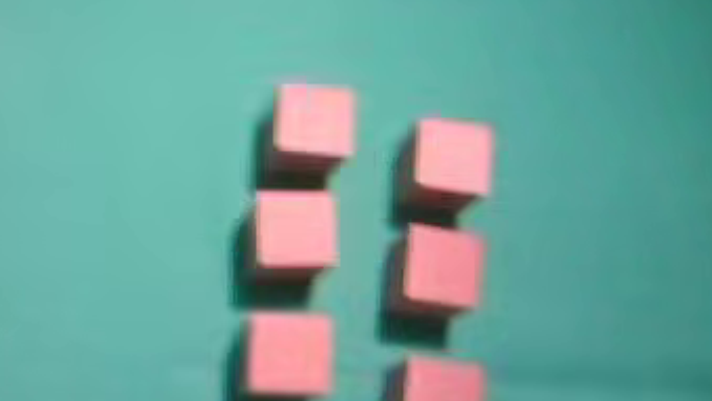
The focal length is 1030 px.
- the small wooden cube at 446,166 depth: 42.3 cm
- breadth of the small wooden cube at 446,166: 3.7 cm
